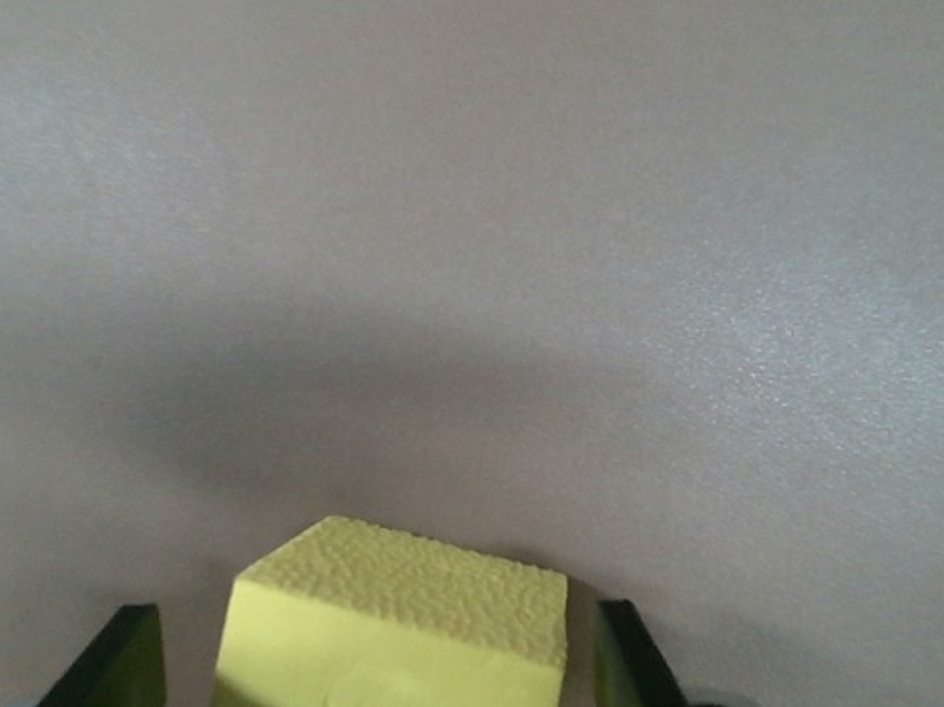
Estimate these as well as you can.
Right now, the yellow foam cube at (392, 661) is 3.8 centimeters from the gripper tips.
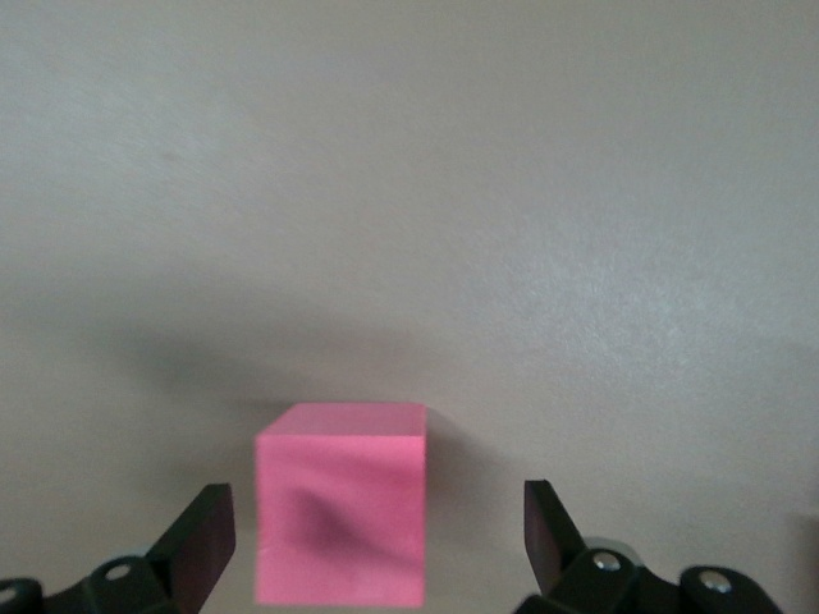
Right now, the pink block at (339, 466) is 1.6 centimeters from the gripper tips.
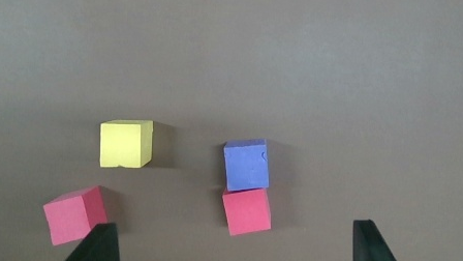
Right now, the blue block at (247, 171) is 40.7 centimeters from the gripper tips.
